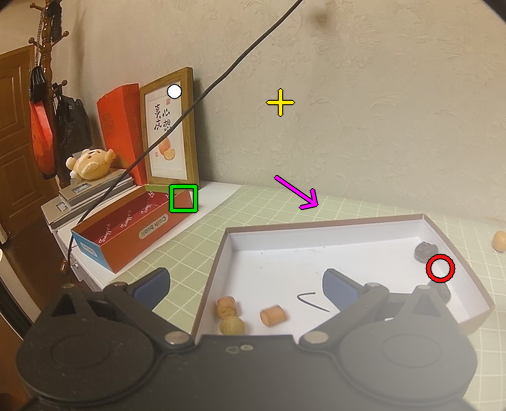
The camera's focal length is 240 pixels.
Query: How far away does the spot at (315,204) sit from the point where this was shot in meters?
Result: 0.47
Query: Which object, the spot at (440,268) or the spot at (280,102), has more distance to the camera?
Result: spot at (280,102)
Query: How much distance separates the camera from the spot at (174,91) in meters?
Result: 0.57
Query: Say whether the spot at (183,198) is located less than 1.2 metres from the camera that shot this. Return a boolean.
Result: True
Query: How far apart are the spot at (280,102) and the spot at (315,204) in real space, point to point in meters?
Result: 0.24
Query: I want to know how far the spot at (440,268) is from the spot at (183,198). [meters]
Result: 0.50
